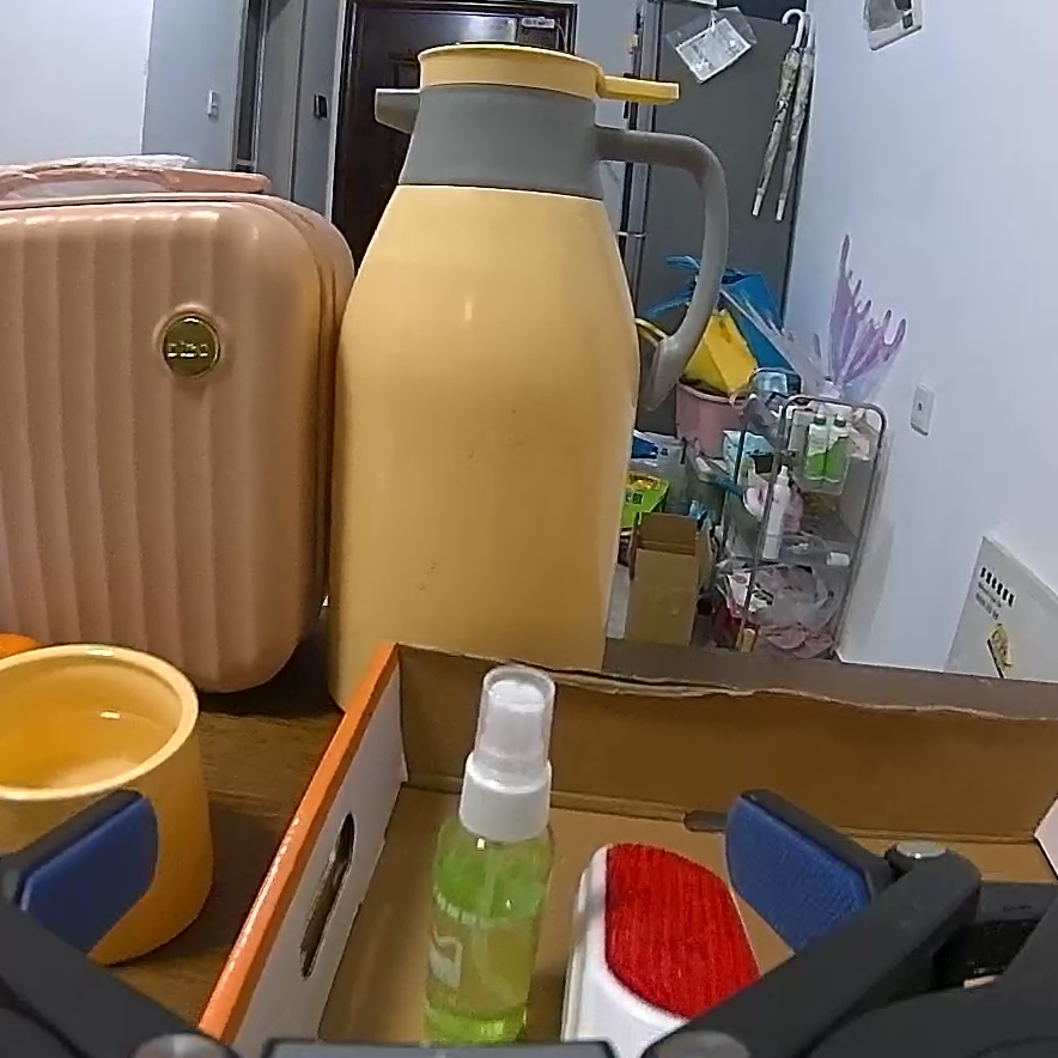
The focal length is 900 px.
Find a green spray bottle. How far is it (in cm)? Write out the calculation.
Location: (492, 880)
Edge pixels: (436, 849), (550, 868)
Size in pixels = sqrt((550 - 436)**2 + (868 - 849)**2) = 116 px
Actual size ~ 3.0 cm
Depth = focal length * actual size / size in pixels = 900 * 3.0 / 116 = 23.3 cm
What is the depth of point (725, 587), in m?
2.135
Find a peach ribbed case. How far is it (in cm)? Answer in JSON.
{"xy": [29, 426], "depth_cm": 36.6}
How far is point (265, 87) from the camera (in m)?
3.500
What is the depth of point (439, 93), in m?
0.334
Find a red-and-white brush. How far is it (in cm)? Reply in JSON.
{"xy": [657, 935], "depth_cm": 22.9}
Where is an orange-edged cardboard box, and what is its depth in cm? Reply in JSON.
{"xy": [735, 737], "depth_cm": 34.8}
